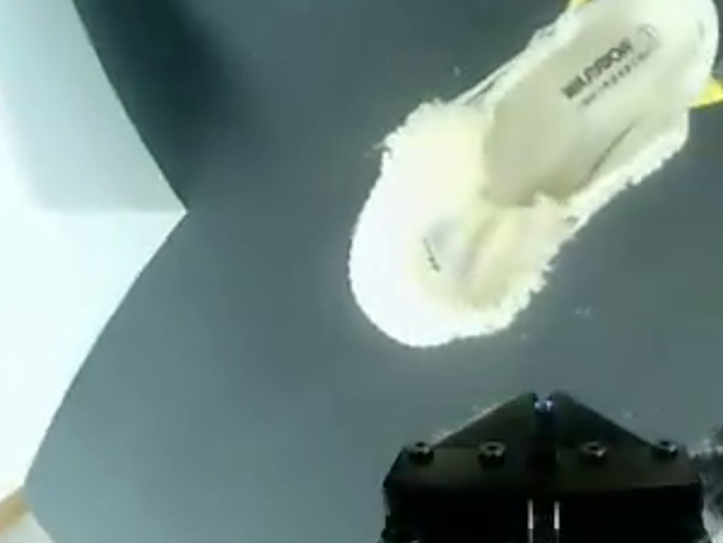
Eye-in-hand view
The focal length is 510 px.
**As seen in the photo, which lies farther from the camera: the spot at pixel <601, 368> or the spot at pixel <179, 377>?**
The spot at pixel <179, 377>, I'd say.

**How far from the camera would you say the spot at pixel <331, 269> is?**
Around 0.315 m.

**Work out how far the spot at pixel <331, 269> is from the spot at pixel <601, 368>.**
I'd say 0.178 m.

